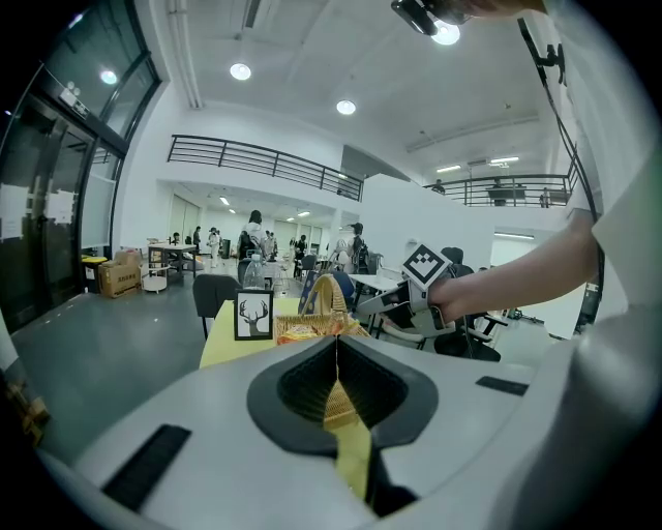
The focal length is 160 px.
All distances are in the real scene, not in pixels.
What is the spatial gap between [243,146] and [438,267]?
5114mm

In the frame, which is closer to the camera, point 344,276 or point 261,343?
point 261,343

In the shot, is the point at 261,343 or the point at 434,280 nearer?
the point at 434,280

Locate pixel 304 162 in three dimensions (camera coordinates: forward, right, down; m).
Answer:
(4.221, -0.839, -3.037)

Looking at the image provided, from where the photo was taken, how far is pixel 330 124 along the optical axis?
4202 mm

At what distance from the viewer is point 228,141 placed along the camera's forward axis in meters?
3.048

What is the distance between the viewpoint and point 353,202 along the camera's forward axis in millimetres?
5110

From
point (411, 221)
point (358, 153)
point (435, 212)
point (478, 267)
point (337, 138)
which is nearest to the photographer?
point (478, 267)

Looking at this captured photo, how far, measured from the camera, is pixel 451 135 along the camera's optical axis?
3.837 metres

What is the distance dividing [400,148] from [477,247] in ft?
18.025

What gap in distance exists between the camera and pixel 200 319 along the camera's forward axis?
1.691 meters

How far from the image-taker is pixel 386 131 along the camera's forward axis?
15.205 ft

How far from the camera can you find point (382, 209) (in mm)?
4362

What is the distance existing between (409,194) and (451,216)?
126.1 centimetres

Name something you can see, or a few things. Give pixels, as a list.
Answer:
- basket (329, 296)

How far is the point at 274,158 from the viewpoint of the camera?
3.824m

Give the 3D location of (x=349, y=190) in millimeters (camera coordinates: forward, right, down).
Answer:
(5530, 622, -2672)

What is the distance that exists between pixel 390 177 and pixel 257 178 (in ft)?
12.140
